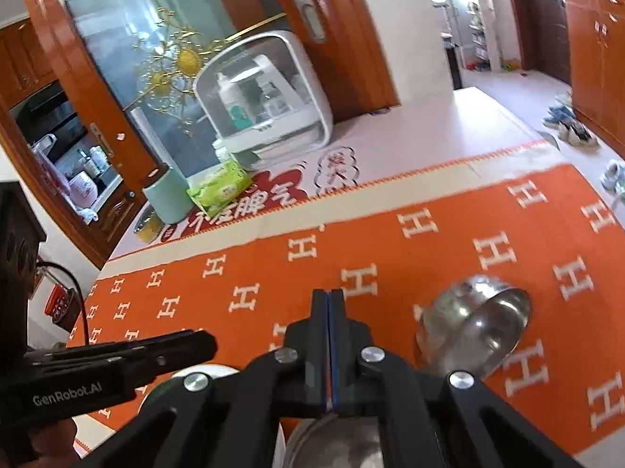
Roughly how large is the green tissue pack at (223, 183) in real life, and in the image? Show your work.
Actual size ≈ 13.0 cm
Edge pixels: (198, 206), (242, 167)
Size in pixels = √((242 − 198)² + (206 − 167)²) = 59 px
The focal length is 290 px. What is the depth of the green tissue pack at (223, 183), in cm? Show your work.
Distance from the camera = focal length × actual size ÷ size in pixels = 290 × 13.0 ÷ 59 = 63.9 cm
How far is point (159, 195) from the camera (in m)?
0.612
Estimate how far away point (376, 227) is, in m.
0.407
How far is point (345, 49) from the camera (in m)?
0.609
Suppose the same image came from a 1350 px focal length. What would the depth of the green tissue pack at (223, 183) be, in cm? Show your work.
Distance from the camera = focal length × actual size ÷ size in pixels = 1350 × 13.0 ÷ 59 = 297.5 cm
